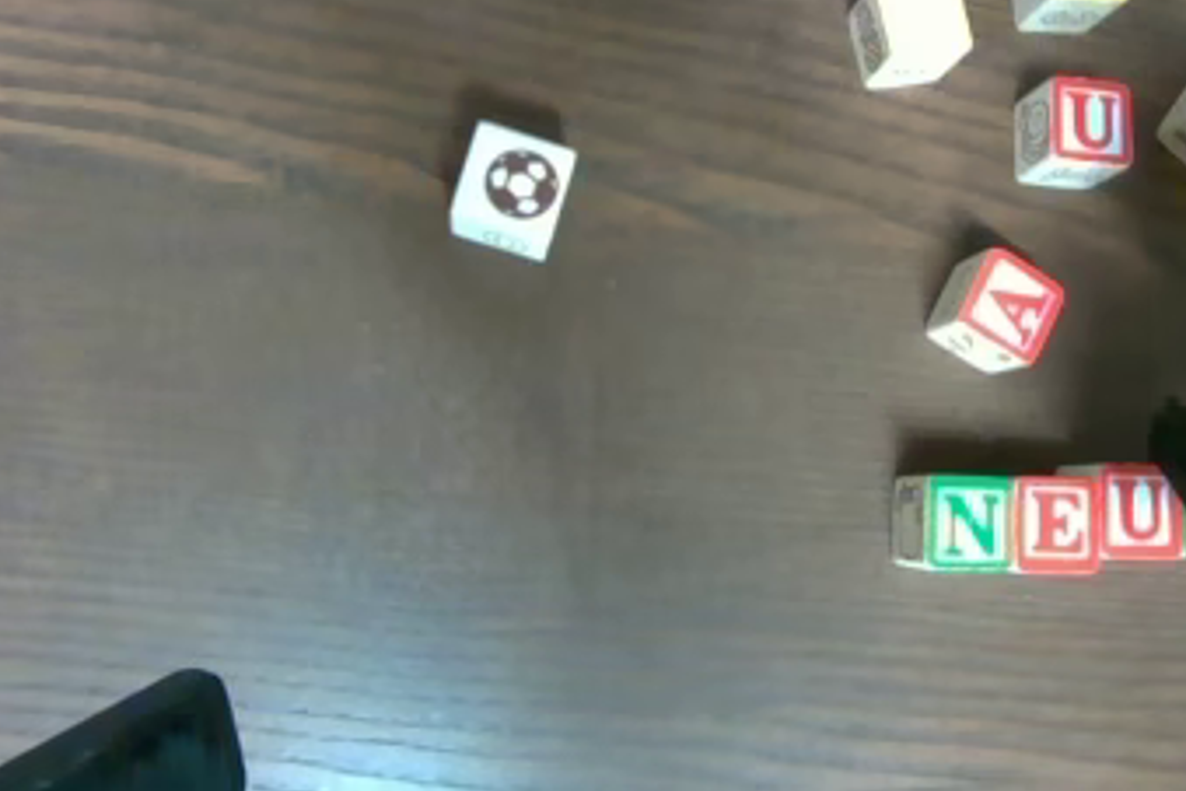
| the red-faced cube at column 1072, row 120 est. width | 39 mm. |
